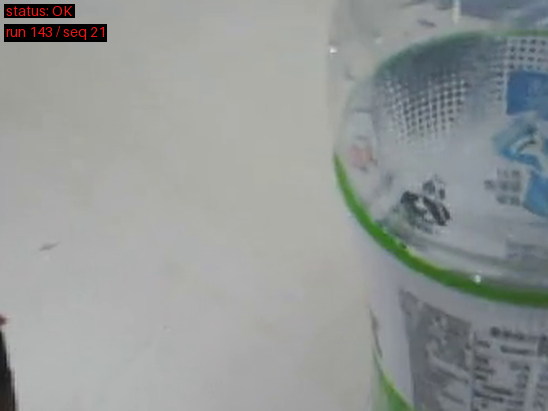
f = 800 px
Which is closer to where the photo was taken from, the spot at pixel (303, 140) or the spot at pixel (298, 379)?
the spot at pixel (298, 379)

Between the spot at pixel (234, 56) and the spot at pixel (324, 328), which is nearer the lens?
the spot at pixel (324, 328)

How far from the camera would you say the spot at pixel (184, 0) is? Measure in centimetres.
44.2 centimetres

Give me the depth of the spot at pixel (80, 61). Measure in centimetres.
41.1 centimetres

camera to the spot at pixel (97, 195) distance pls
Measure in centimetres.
34.4 centimetres

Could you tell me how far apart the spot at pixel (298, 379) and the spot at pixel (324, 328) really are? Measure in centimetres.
2.2 centimetres

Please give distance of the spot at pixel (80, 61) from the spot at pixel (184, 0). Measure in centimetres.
6.9 centimetres

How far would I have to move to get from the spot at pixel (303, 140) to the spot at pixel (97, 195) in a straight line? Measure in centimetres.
9.1 centimetres

